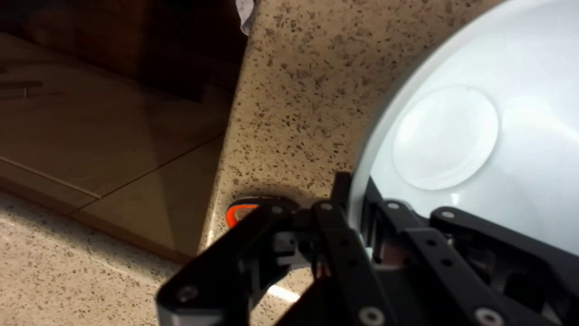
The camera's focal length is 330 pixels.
From the lens, the point at (553, 233) is about 19.3 cm away.
The range from the camera to the point at (392, 273) is 9.6 cm.
From the look of it, the point at (529, 164) is 19.2 cm from the camera.
Seen from the camera, the point at (241, 124) lies at a depth of 26.5 cm.
